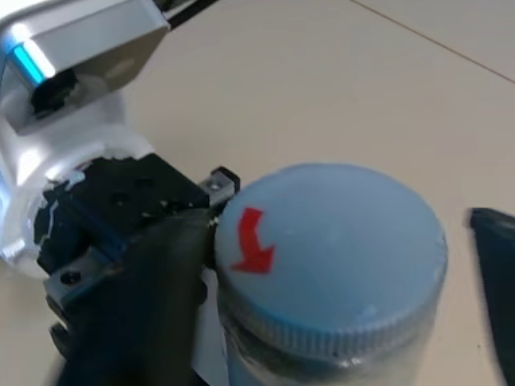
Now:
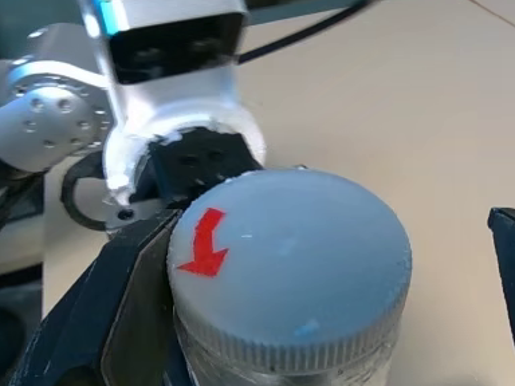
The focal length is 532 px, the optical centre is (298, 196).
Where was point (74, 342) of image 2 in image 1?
on the gripper
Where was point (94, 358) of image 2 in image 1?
on the gripper
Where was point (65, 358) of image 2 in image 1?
on the gripper
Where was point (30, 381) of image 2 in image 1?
on the gripper
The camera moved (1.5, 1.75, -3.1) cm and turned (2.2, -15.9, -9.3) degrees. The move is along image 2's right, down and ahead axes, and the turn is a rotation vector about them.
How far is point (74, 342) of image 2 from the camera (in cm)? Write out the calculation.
Same point in image 1: it moves with the camera, so can't triangulate
Estimated depth ~ 8.2 cm
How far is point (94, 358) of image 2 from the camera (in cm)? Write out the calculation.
Same point in image 1: it moves with the camera, so can't triangulate
Estimated depth ~ 7.9 cm
